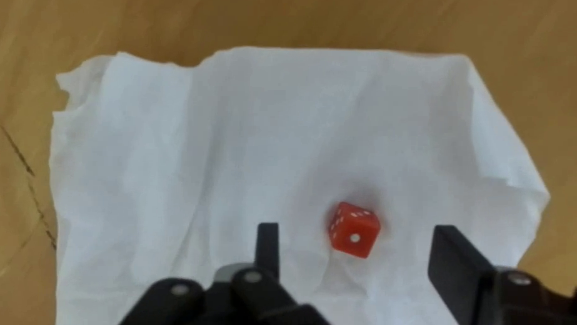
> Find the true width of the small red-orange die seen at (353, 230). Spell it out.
Two centimetres.
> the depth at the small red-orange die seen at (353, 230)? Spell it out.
Eighteen centimetres.
